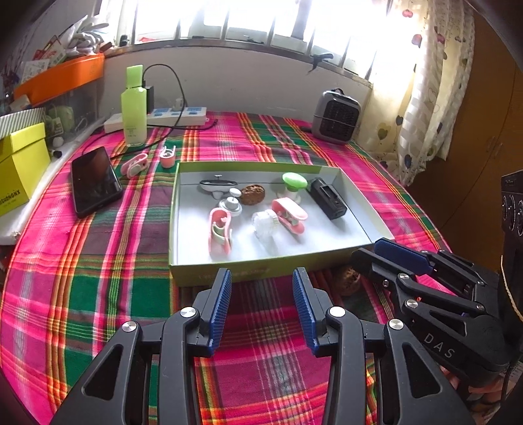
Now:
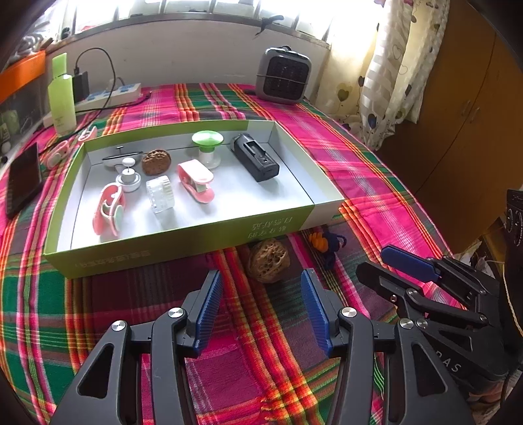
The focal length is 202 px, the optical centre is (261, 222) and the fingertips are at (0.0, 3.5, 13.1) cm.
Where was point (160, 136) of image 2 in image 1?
[251, 171]
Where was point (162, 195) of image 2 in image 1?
[271, 226]
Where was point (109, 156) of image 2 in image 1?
[204, 180]
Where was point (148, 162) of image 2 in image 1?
[249, 195]
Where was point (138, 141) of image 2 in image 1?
[232, 172]
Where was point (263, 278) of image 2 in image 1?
[345, 292]
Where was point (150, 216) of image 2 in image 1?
[254, 240]
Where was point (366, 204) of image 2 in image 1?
[405, 241]
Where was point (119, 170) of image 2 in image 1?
[217, 195]
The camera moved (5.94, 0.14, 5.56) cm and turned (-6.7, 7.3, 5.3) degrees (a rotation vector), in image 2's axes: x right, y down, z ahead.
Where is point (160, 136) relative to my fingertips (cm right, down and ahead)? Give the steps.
Match in image 1: (251, 171)
Lens distortion: too large to triangulate
Estimated depth ≈ 18.9 cm
Right of the camera ≈ -11.2 cm
Down from the camera ≈ -9.5 cm
From the fingertips = (right, down, depth) - fingertips = (-11.2, -9.5, 18.9) - (0.0, 3.5, 13.1) = (-11.2, -13.0, 5.8) cm
Is that point where the fingertips would close? no
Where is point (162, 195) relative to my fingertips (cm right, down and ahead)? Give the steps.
Match in image 1: (271, 226)
Lens distortion: too large to triangulate
Estimated depth ≈ 14.0 cm
Right of the camera ≈ -7.5 cm
Down from the camera ≈ -2.0 cm
From the fingertips = (right, down, depth) - fingertips = (-7.5, -2.0, 14.0) - (0.0, 3.5, 13.1) = (-7.5, -5.5, 0.9) cm
Is that point where the fingertips would close? no
